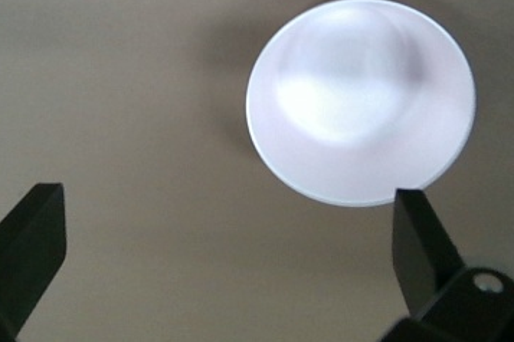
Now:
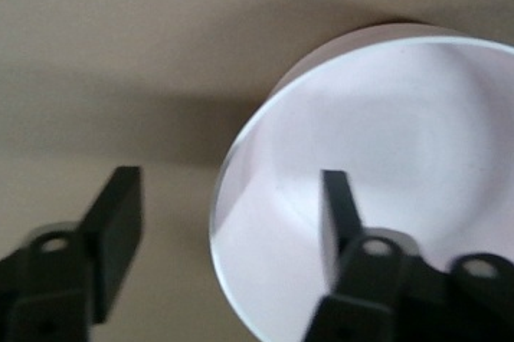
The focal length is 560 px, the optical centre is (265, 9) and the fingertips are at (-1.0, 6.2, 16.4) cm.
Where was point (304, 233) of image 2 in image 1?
[292, 120]
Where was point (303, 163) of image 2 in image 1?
[294, 76]
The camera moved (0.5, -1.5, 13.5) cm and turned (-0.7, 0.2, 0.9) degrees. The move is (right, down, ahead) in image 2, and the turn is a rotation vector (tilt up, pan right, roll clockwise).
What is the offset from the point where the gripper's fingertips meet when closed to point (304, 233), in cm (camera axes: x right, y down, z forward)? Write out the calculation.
In image 1: (292, 120)
Lens distortion: small
Corrected for the turn = (292, 120) rotated by (0.7, -0.2, -0.9) degrees = (292, 112)
Disparity in y = 112 - 233 = -121 px
Pixels from centre = 112 - 9 = 103 px
Depth = (focal length * move down - pixels from centre * move ahead) / disparity = (560 * (-1.5) - 103 * 13.5) / (-121) = (-840 - 1390.5) / (-121) = -2230.5 / (-121) = 18.4 cm
Right of the camera = (x - centre x) * depth / focal length = (304 - 265) * 18.4 / 560 = 1.3 cm
Down from the camera = (y - centre y) * depth / focal length = (233 - 9) * 18.4 / 560 = 7.4 cm
From the fingertips = (right, down, depth) - fingertips = (1.3, 7.4, 18.4) - (-1.0, 6.2, 16.4) = (2.3, 1.2, 2.0) cm
Would the fingertips close on that exact spot? no
